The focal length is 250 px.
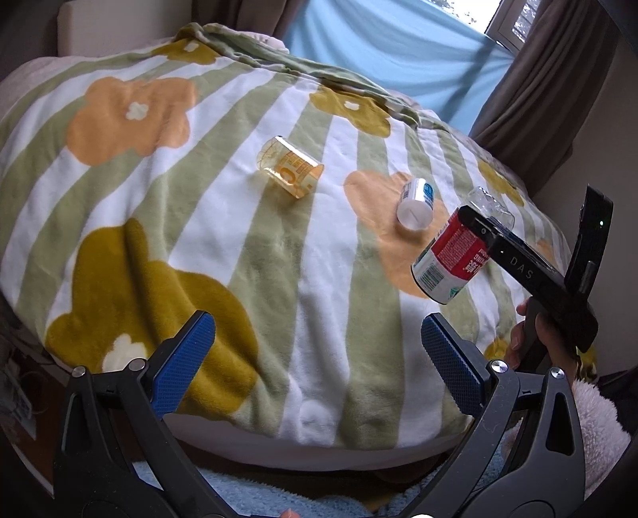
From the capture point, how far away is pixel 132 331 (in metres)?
0.154

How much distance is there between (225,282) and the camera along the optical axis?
227 millimetres

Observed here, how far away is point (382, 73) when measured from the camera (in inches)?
38.13

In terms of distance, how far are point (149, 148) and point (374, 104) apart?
61.0cm

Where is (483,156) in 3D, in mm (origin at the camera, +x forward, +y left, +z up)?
(874, -736, 396)

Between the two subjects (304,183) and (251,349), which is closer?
(251,349)

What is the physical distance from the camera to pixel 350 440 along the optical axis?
19.1 cm

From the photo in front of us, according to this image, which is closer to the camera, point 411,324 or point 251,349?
point 251,349

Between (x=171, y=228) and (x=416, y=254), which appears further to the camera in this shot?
(x=416, y=254)

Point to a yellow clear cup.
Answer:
[290, 169]

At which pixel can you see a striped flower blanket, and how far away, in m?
[239,238], 0.261 m

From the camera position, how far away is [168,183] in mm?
260

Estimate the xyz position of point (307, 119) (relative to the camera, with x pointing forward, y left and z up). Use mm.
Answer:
(486, 27, 271)

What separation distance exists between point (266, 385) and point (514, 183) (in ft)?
4.179

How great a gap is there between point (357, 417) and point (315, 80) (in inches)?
31.84

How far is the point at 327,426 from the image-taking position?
0.637ft

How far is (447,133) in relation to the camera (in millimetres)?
695

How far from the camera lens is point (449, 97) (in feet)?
3.287

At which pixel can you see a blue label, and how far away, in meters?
(428, 193), 0.375 meters

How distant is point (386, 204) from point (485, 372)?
0.367m
